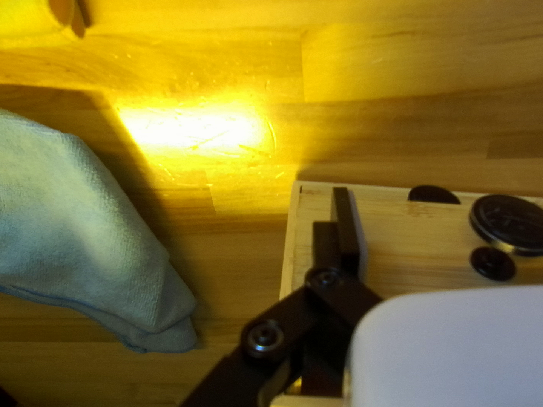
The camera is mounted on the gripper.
- In this picture, how far from the camera is the spot at (x=537, y=280)? Answer in a sentence.
- The camera sees the spot at (x=537, y=280) at a depth of 160 millimetres.
- Is the spot at (x=4, y=230) in front of the spot at (x=499, y=29), as seen from the camera?
- no
- From where the camera stands, is the spot at (x=143, y=348) or the spot at (x=228, y=52) closer? Answer in a sentence.
- For the spot at (x=143, y=348) versus the spot at (x=228, y=52), closer to the camera is the spot at (x=228, y=52).
- Camera-to-spot at (x=29, y=233) range? Answer in a sentence.
- By my estimate, the spot at (x=29, y=233) is 307 millimetres from the camera.
- depth from camera for the spot at (x=471, y=49)
Answer in a sentence.
- The depth of the spot at (x=471, y=49) is 225 millimetres.
- What's the spatial distance between the spot at (x=143, y=348) and the spot at (x=228, y=52)? Answer in a sentence.
- The direct distance between the spot at (x=143, y=348) and the spot at (x=228, y=52) works out to 314 millimetres.
